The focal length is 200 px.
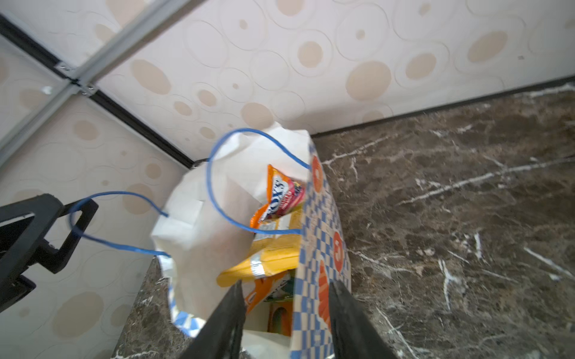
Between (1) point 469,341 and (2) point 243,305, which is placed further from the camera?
(1) point 469,341

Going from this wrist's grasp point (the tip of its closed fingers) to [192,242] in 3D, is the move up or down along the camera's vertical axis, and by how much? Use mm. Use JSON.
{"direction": "down", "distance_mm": 48}

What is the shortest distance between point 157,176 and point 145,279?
0.35m

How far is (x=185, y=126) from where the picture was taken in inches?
28.93

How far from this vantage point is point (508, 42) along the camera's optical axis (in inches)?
15.41

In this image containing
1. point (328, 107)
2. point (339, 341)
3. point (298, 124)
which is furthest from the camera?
point (298, 124)

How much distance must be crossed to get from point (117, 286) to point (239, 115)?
25.49 inches

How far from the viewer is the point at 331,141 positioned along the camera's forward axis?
1.921 feet

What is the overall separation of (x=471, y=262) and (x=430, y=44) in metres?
0.40

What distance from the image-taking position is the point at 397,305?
33.9 centimetres

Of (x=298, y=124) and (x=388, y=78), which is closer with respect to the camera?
(x=388, y=78)

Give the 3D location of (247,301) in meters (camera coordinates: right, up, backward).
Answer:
(-0.061, -0.182, -0.319)

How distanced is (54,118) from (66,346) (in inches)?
22.83

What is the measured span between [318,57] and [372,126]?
221 millimetres

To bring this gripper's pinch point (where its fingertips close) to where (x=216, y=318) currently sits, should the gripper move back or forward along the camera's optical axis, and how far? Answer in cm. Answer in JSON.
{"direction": "back", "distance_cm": 2.5}

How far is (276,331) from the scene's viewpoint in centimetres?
35.9

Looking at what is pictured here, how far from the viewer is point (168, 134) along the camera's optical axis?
0.79 metres

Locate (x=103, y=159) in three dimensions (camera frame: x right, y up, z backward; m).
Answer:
(-0.592, 0.056, -0.650)

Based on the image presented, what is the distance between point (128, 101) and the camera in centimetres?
66.9

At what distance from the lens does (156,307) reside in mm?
575

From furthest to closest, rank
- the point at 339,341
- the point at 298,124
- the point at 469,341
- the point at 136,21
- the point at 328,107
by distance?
the point at 298,124 > the point at 328,107 > the point at 136,21 > the point at 469,341 > the point at 339,341

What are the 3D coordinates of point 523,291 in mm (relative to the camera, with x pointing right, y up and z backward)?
(340, -151, -287)

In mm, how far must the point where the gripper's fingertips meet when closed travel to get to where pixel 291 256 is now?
150

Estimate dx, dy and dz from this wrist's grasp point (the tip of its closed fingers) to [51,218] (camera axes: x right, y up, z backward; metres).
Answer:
(-0.191, 0.020, -0.067)

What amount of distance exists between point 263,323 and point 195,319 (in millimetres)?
208

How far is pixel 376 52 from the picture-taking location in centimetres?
44.5

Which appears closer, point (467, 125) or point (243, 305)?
point (243, 305)
